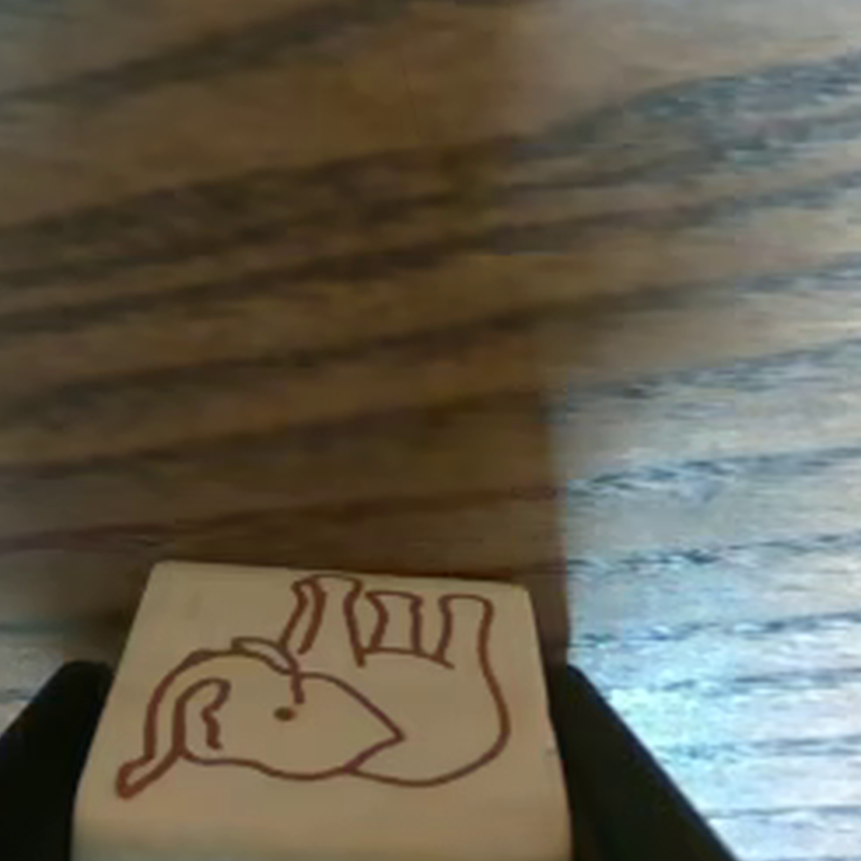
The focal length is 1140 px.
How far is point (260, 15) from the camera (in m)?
0.078
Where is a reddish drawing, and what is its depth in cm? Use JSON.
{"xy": [330, 698], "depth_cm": 7.9}
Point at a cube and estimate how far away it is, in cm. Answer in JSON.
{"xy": [323, 792], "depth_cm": 7.2}
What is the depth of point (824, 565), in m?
0.090
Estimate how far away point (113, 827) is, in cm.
7.0
